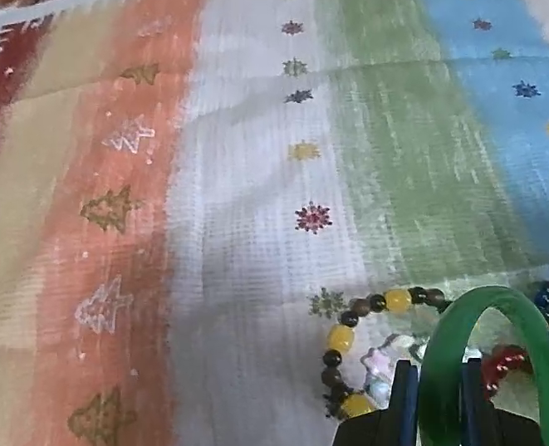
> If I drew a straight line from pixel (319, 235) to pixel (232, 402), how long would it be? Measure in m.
0.113 m.
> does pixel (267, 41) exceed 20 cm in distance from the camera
Yep.
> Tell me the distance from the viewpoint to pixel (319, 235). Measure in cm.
30.8 cm.
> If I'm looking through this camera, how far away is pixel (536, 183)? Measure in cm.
31.9 cm.
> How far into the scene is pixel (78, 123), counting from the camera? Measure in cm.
39.7 cm.
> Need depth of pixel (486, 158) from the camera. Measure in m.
0.337 m.
